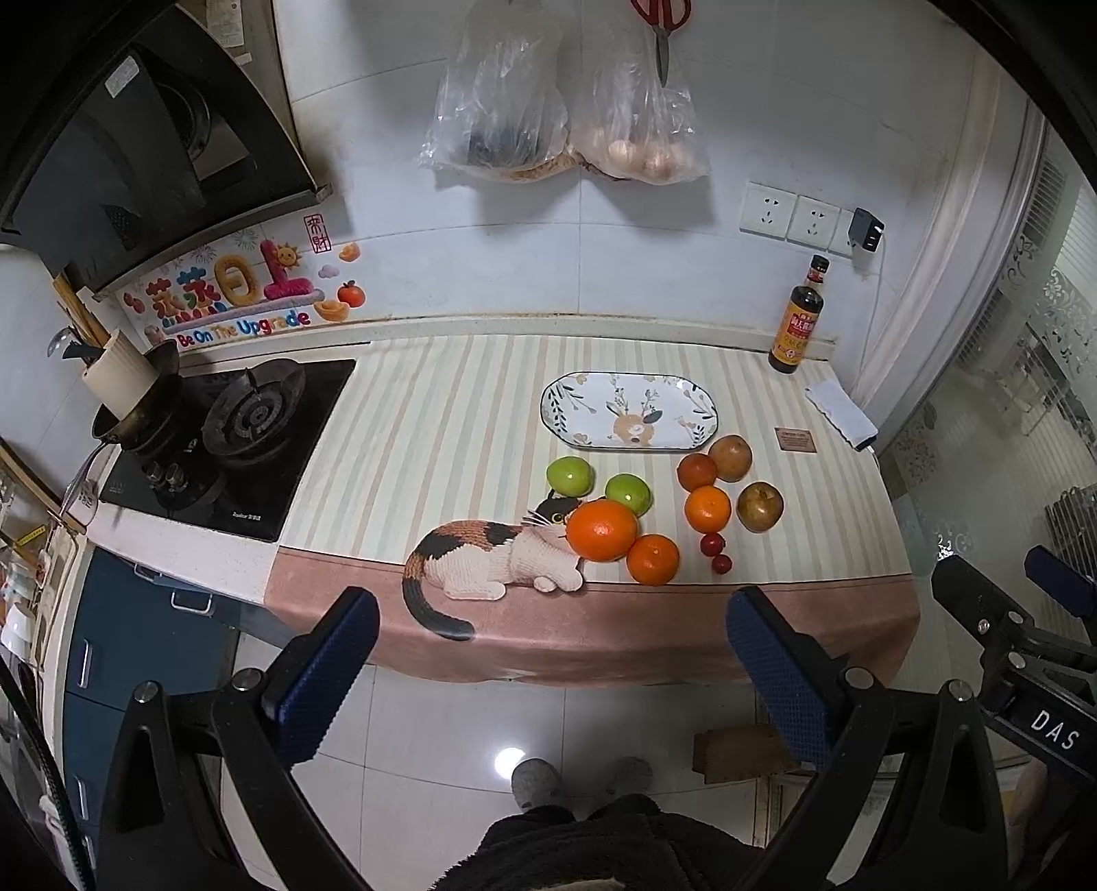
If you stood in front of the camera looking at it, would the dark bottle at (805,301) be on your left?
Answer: Yes.
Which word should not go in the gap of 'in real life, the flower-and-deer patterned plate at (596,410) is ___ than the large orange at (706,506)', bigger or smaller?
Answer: Smaller.
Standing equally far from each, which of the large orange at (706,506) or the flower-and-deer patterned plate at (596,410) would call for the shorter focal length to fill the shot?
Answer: The flower-and-deer patterned plate.
